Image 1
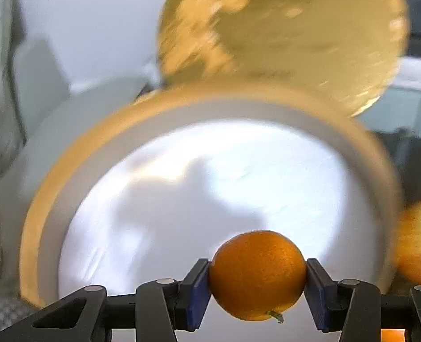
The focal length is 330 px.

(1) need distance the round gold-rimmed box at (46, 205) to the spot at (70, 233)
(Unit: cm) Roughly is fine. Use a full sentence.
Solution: The distance from the round gold-rimmed box at (46, 205) to the spot at (70, 233) is 5 centimetres.
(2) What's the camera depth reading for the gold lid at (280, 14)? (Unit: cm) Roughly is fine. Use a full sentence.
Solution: The distance from the camera to the gold lid at (280, 14) is 43 centimetres.
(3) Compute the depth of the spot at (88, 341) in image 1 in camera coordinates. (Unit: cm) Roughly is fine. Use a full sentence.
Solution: The z-distance from the camera to the spot at (88, 341) in image 1 is 6 centimetres.
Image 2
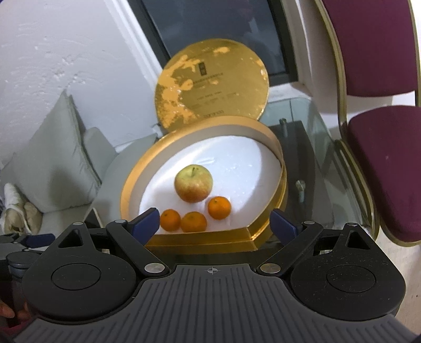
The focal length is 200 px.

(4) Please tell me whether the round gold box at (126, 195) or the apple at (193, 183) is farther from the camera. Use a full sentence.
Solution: Between the round gold box at (126, 195) and the apple at (193, 183), the one lying at greater depth is the round gold box.
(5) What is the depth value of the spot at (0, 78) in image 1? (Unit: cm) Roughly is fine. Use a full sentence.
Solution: The spot at (0, 78) in image 1 sits 56 centimetres from the camera.
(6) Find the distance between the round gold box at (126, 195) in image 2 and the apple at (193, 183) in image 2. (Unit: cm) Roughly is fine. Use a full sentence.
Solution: The segment joining the round gold box at (126, 195) in image 2 and the apple at (193, 183) in image 2 has a length of 19 centimetres.
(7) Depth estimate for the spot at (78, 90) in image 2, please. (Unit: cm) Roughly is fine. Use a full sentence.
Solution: The camera sees the spot at (78, 90) in image 2 at a depth of 62 centimetres.
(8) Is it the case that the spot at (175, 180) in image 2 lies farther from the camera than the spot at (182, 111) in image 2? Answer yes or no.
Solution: No
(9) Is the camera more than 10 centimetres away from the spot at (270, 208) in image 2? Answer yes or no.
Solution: Yes
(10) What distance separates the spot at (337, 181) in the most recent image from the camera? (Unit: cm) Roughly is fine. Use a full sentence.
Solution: Along the camera's viewing axis, the spot at (337, 181) in the most recent image is 40 centimetres out.
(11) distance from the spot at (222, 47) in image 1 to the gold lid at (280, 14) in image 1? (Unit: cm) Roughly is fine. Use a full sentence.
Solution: The gold lid at (280, 14) in image 1 lies at a distance from the spot at (222, 47) in image 1 of about 10 centimetres.
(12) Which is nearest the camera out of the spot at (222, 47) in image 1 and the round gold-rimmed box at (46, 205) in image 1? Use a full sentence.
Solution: Comparing the spot at (222, 47) in image 1 with the round gold-rimmed box at (46, 205) in image 1, the nearer to the camera is the round gold-rimmed box at (46, 205) in image 1.
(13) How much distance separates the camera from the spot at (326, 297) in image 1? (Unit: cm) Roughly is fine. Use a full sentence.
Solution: The camera sees the spot at (326, 297) in image 1 at a depth of 9 centimetres.
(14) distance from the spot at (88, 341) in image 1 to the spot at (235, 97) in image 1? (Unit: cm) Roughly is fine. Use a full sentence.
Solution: The direct distance between the spot at (88, 341) in image 1 and the spot at (235, 97) in image 1 works out to 39 centimetres.
